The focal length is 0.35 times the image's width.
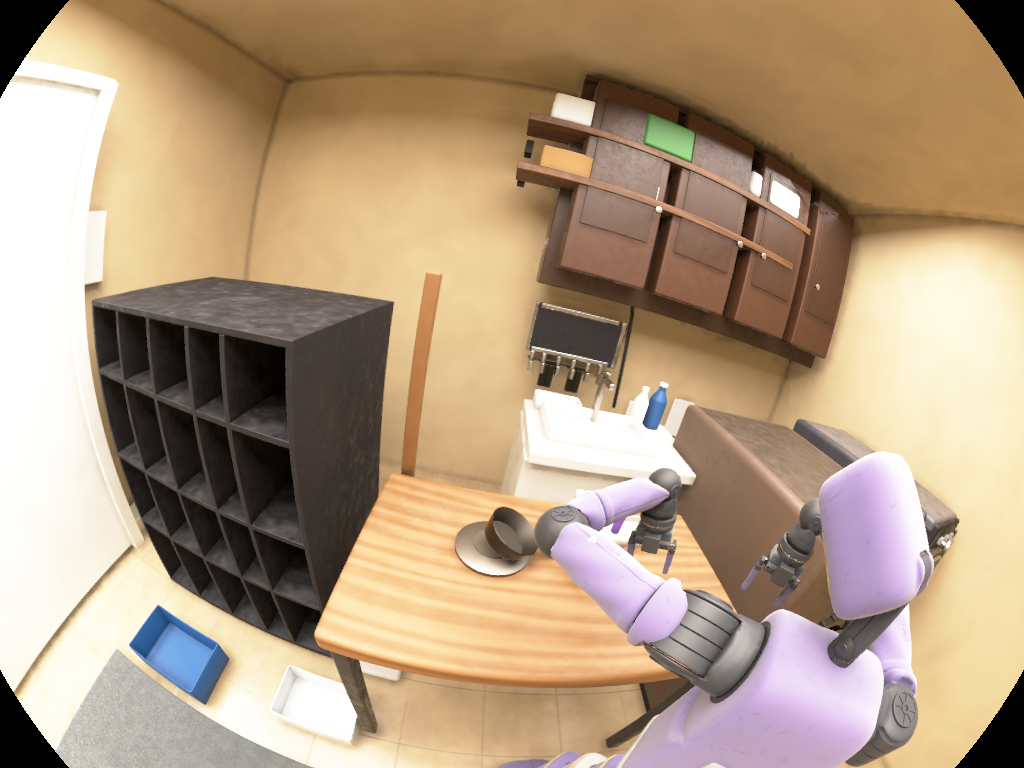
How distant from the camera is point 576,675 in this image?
1.661ft

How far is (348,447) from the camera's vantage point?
1.02 meters

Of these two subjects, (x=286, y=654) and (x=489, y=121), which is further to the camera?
(x=489, y=121)

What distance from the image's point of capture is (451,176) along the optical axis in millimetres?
1832

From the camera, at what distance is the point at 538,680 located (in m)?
0.49

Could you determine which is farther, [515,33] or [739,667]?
[515,33]

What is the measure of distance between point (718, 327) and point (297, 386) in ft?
6.77

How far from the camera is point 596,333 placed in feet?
6.63

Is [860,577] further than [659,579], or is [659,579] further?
[659,579]

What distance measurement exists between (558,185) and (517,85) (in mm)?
865

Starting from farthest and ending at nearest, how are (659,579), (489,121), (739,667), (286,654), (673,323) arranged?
(673,323) > (489,121) > (286,654) > (659,579) > (739,667)

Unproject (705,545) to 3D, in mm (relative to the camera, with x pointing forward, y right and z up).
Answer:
(1097, 728, -608)

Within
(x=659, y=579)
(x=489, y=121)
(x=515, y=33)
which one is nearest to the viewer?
(x=659, y=579)

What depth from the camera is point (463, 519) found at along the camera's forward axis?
35.30 inches

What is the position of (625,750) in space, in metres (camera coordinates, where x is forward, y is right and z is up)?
(0.800, 0.448, -1.447)

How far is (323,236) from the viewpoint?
1921 millimetres

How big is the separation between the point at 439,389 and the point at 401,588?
1698 millimetres

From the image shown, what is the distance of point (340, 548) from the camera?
1022 mm

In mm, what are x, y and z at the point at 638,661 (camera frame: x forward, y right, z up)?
(541, 262, -575)

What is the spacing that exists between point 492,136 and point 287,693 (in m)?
2.90

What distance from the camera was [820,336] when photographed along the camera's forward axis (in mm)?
1685

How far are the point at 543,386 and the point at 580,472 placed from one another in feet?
3.35

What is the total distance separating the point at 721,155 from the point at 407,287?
6.477ft
